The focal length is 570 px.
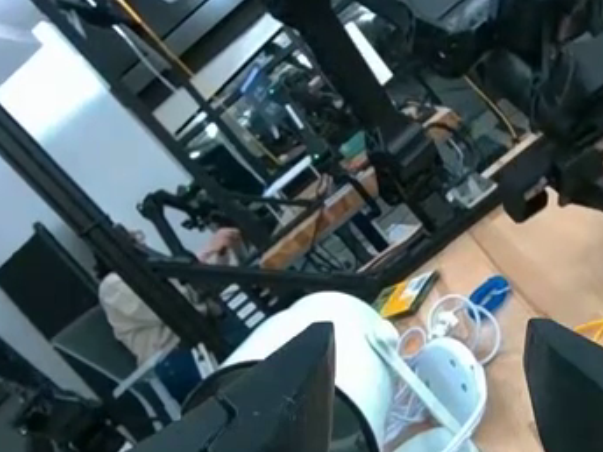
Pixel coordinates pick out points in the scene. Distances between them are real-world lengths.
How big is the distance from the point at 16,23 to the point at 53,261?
4.644 feet

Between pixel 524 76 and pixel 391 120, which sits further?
pixel 391 120

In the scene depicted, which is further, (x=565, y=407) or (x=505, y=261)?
(x=505, y=261)

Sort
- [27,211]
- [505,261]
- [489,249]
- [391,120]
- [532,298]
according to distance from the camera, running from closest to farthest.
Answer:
[532,298] → [505,261] → [489,249] → [391,120] → [27,211]

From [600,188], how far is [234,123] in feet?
9.793

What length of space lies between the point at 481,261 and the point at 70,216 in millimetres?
517

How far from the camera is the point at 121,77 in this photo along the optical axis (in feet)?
11.979

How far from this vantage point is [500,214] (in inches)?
27.86

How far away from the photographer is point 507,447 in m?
0.354

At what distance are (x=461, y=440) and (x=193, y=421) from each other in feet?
1.045

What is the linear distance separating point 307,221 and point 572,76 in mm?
1538

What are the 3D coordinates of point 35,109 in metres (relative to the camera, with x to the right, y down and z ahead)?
(-1.533, -0.677, 3.658)

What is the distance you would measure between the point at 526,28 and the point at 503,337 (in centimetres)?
25.4

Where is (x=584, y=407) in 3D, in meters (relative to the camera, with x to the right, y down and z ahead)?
(0.040, 0.025, 0.074)

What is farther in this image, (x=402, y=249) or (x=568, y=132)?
(x=402, y=249)

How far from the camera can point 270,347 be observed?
13.47 inches

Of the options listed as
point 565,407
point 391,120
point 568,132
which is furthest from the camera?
point 391,120

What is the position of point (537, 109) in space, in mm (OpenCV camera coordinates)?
(194, -96, 451)

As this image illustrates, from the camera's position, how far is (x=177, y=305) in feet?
2.642

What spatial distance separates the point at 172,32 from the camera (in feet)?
13.289

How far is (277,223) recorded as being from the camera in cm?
225.6

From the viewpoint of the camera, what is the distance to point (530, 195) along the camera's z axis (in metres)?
0.432

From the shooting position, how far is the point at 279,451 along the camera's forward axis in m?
0.070
